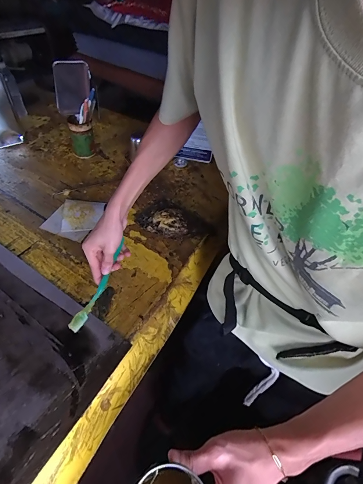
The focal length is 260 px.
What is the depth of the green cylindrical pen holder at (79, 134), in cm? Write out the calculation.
Edges: (74, 116), (79, 157)
Actual size ≈ 13.7 cm
Apparent size = √((79 - 74)² + (157 - 116)²) = 41 px
Distance from the camera = focal length × actual size / apparent size = 260 × 13.7 / 41 = 86.9 cm
